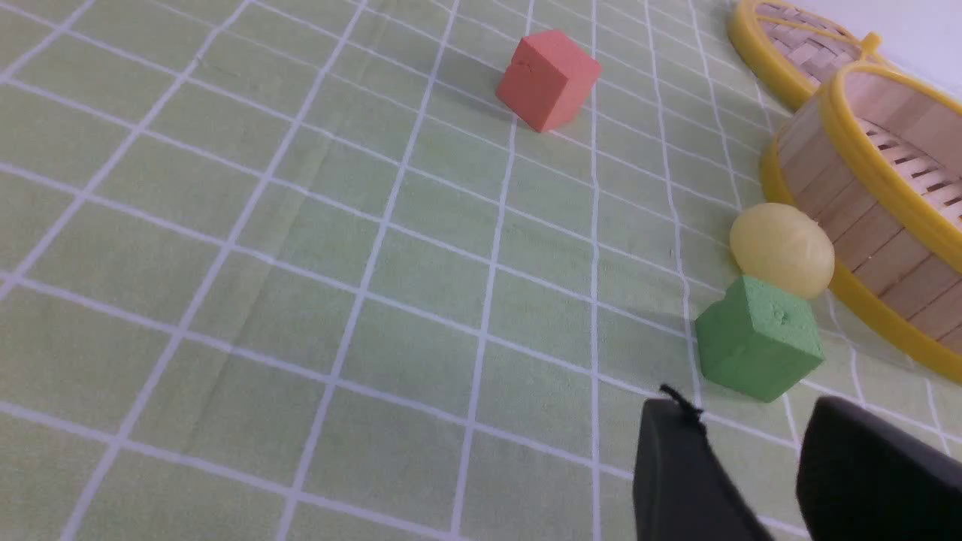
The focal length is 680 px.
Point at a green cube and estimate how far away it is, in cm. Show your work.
Position in the image: (758, 337)
Edge pixels: (736, 391), (782, 290)
Apparent size = √((782 - 736)² + (391 - 290)²) = 111 px
Physical size ≈ 4.7 cm
Distance = focal length × physical size / apparent size = 680 × 4.7 / 111 = 28.8 cm
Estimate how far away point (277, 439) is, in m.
0.193
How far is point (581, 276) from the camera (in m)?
0.295
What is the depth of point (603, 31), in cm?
47.9
